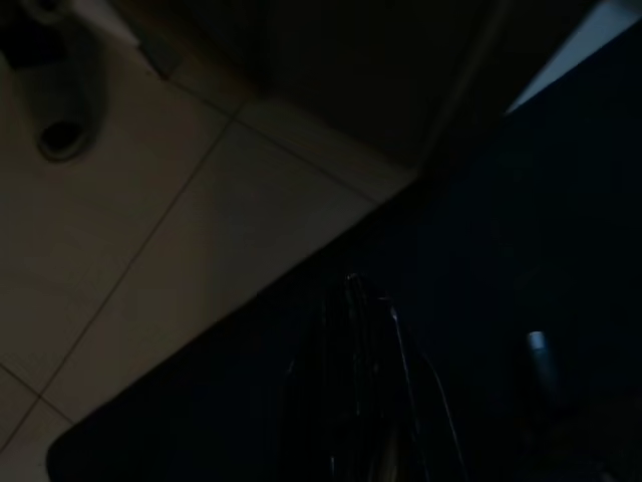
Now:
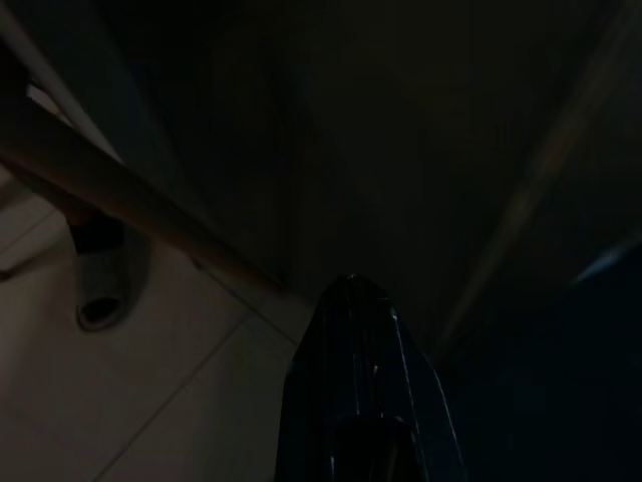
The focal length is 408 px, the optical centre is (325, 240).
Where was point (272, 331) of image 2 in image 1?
[259, 140]
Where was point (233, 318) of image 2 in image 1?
[214, 131]
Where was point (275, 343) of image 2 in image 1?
[264, 152]
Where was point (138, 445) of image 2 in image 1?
[142, 264]
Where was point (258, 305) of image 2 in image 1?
[239, 114]
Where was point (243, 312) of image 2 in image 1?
[224, 123]
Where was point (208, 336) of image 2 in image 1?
[190, 153]
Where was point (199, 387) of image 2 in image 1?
[191, 204]
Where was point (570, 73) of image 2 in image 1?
out of view
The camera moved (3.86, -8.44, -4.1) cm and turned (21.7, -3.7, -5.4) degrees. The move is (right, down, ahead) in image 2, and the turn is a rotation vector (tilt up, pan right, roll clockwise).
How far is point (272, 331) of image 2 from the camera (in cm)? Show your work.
Match in image 1: (259, 140)
Lens distortion: small
Corrected for the turn = (259, 140) rotated by (-21.7, 3.7, 5.4) degrees = (289, 292)
Shift in y = 292 − 331 = -39 px
Pixels from centre = 292 − 240 = 52 px
Depth = (focal length × move down − pixels from centre × move ahead) ÷ shift = (408 × (-8.44) − 52 × (-4.1)) ÷ (-39) = (-3443.52 − (-213.2)) ÷ (-39) = -3230.32 ÷ (-39) = 82.8 cm
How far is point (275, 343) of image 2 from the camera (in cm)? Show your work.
Match in image 1: (264, 152)
Lens distortion: small
Corrected for the turn = (264, 152) rotated by (-21.7, 3.7, 5.4) degrees = (293, 304)
Shift in y = 304 − 343 = -39 px
Pixels from centre = 304 − 240 = 64 px
Depth = (focal length × move down − pixels from centre × move ahead) ÷ shift = (408 × (-8.44) − 64 × (-4.1)) ÷ (-39) = (-3443.52 − (-262.4)) ÷ (-39) = -3181.12 ÷ (-39) = 81.6 cm
